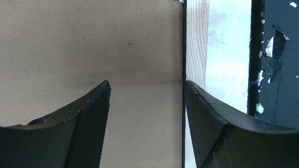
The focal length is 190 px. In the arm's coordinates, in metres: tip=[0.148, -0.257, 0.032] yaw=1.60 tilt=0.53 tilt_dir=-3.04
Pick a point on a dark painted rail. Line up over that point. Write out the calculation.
Dark painted rail: pixel (294, 43)
Spot straight below the gripper: (148, 76)
Offset right in the image ≈ 0.121 m
Offset up in the image ≈ 0.029 m
Image right, in the arm's axes = (cos(yaw), sin(yaw)) = (cos(1.60), sin(1.60)) = (-0.029, 1.000)
Image up, in the arm's axes = (-sin(yaw), cos(yaw)) = (-1.000, -0.029)
Move = offset right × image right + offset up × image up = 0.121 × (-0.029, 1.000) + 0.029 × (-1.000, -0.029) = (-0.033, 0.120) m
New position = tip + move = (0.148, -0.257) + (-0.033, 0.120) = (0.115, -0.137) m
Length of the move = √((-0.033)² + 0.120²) = 0.124 m
Lined up before the move (within 0.02 m)? 0.124 ≥ 0.02, so no
